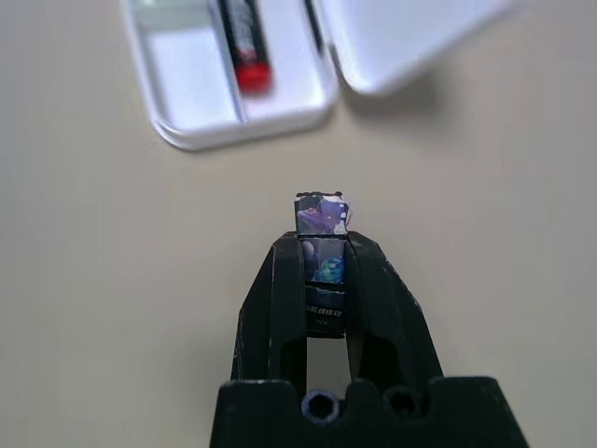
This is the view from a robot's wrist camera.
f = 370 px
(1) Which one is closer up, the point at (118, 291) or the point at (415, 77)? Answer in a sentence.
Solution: Comparing how far the point at (118, 291) and the point at (415, 77) are from the camera, the nearer is the point at (118, 291).
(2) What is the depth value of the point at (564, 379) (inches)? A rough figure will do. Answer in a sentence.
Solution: In camera coordinates, the point at (564, 379) has a depth of 8 in.
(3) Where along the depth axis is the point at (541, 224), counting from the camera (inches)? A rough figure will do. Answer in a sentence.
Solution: Relative to the camera, the point at (541, 224) sits at a depth of 8 in.
